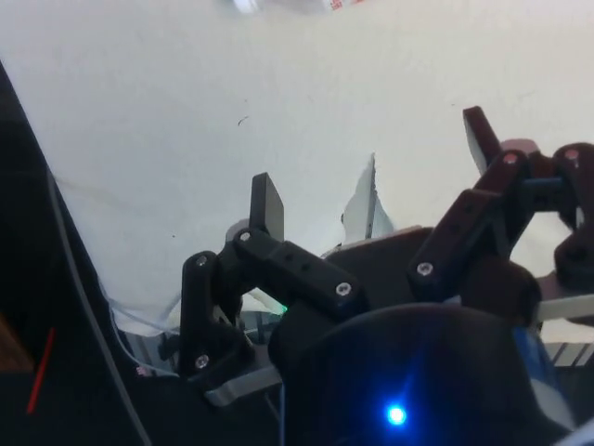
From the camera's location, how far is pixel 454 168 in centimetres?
67.1

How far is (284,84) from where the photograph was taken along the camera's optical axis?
58.1 centimetres

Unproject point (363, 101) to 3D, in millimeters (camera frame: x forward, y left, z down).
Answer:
(599, -69, -139)

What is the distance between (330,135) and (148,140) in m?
0.204

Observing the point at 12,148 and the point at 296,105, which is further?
the point at 12,148

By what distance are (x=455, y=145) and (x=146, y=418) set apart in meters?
0.722

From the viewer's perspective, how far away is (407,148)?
0.647 m

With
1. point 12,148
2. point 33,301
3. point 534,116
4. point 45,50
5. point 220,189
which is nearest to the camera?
point 45,50

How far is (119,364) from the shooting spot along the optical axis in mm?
1026

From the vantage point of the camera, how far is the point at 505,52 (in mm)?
561

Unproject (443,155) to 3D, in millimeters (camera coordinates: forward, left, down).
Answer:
(656, -168, -90)

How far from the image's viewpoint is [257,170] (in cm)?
66.8

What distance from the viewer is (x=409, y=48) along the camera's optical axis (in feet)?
1.823

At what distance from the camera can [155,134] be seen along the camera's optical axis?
0.627 meters

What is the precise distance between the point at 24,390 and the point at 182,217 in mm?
576

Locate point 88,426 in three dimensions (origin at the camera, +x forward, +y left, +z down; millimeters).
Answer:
(1026, 378, 347)

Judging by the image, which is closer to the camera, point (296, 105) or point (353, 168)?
point (296, 105)

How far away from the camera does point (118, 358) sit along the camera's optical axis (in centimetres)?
102.1

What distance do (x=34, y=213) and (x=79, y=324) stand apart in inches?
11.35

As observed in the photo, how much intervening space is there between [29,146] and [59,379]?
0.579 metres

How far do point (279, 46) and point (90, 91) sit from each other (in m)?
0.202

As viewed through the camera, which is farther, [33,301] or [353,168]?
[33,301]

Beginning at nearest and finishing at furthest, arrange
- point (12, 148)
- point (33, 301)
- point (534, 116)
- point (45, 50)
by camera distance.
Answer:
1. point (45, 50)
2. point (534, 116)
3. point (33, 301)
4. point (12, 148)
